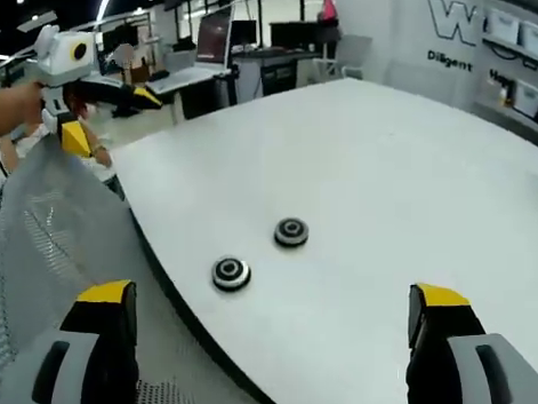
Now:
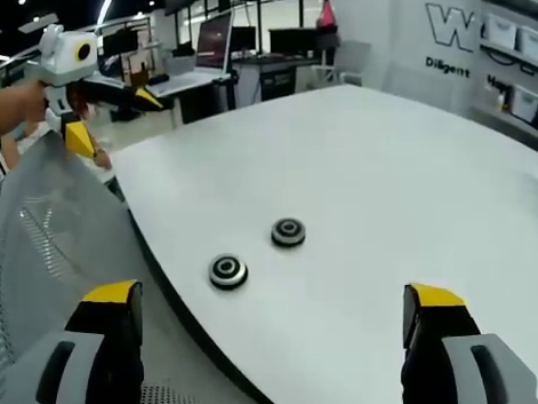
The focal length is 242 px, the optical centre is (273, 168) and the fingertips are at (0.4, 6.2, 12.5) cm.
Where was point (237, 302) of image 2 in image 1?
[239, 304]
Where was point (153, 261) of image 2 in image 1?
[155, 261]
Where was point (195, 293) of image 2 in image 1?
[198, 294]
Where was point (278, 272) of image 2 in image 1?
[281, 274]
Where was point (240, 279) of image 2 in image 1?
[243, 281]
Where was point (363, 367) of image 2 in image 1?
[370, 367]
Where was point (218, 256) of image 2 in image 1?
[221, 258]
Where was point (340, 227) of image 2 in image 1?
[346, 223]
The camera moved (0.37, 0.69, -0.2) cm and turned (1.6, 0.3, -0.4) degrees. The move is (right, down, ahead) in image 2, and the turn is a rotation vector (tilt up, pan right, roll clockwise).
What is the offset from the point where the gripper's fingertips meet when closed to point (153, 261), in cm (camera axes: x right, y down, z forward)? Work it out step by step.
Match in image 1: (155, 261)
Lens distortion: too large to triangulate
Estimated depth ≈ 30.1 cm
Right of the camera ≈ -17.3 cm
Down from the camera ≈ 13.5 cm
Offset = (right, down, depth) - fingertips = (-17.3, 13.5, 30.1) - (0.4, 6.2, 12.5) = (-17.7, 7.3, 17.6) cm
Between the fingers? no
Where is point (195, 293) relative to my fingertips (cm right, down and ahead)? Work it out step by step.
Match in image 1: (198, 294)
Lens distortion: too large to triangulate
Estimated depth ≈ 23.4 cm
Right of the camera ≈ -8.6 cm
Down from the camera ≈ 13.9 cm
Offset = (right, down, depth) - fingertips = (-8.6, 13.9, 23.4) - (0.4, 6.2, 12.5) = (-9.0, 7.7, 10.9) cm
Between the fingers? no
